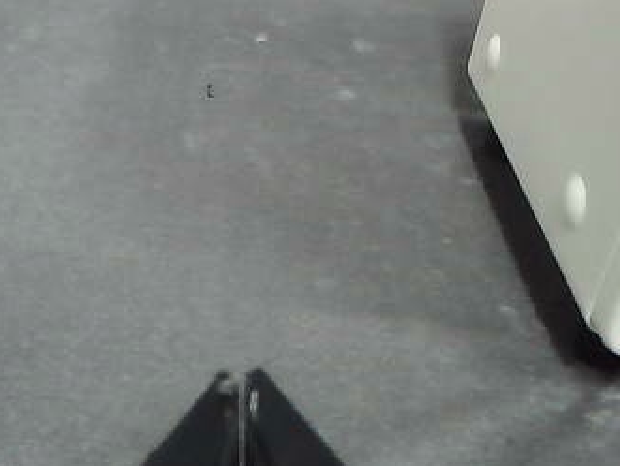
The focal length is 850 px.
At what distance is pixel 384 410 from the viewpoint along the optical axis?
11.06 inches

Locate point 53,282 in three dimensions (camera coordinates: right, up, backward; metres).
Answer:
(-0.094, -0.018, -0.307)

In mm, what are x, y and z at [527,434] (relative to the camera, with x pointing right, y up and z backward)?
(68, -64, -282)

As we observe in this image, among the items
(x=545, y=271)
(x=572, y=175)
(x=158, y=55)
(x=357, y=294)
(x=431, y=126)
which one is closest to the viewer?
(x=572, y=175)

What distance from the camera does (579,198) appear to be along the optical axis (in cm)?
29.9

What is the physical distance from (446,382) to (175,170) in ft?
0.517

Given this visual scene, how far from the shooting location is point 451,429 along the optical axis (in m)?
0.278

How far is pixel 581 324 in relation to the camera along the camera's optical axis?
332 mm

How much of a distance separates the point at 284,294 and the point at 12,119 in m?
0.172

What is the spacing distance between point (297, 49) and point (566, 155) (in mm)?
234

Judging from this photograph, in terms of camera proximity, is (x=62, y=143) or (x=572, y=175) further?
(x=62, y=143)

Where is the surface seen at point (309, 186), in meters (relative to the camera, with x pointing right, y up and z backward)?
(0.000, 0.021, -0.384)

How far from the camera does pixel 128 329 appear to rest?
294 mm

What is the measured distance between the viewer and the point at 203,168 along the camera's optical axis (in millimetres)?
386

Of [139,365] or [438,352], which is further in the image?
[438,352]

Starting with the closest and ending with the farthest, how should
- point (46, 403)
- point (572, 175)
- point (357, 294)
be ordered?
point (46, 403)
point (572, 175)
point (357, 294)

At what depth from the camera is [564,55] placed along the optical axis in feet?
1.041

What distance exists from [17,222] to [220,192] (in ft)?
0.287

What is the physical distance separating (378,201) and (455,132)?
87mm

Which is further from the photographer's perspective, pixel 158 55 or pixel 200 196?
pixel 158 55

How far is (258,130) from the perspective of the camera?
421 millimetres

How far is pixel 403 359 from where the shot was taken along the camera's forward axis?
0.301 meters

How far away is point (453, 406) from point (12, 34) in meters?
0.334
